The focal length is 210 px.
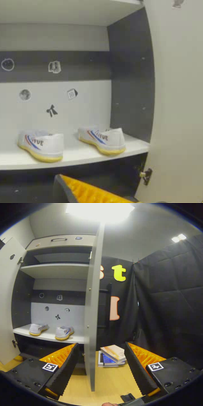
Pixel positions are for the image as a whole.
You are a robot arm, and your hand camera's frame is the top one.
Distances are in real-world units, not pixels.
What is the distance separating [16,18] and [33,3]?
5.93 inches

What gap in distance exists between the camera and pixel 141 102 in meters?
0.699

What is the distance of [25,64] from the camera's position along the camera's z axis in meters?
0.720

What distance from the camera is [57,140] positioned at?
0.490 metres

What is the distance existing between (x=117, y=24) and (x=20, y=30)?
0.388 metres

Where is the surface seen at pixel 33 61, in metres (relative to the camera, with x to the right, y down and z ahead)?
(-0.252, -0.172, 0.734)

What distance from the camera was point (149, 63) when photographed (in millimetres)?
635

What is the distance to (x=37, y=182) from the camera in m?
0.759

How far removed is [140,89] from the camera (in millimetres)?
696

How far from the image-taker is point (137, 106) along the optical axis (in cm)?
72.2

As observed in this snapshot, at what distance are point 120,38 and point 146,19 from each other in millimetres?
181

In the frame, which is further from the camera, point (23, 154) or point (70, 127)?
point (70, 127)

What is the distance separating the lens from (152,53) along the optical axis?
0.616 m

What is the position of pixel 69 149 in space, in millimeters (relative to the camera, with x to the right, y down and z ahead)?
(-87, 162, 603)

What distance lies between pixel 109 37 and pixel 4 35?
1.426 feet

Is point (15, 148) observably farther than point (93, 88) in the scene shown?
No

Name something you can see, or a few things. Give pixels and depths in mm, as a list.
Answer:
- shoe cabinet [57,7]: 569 mm
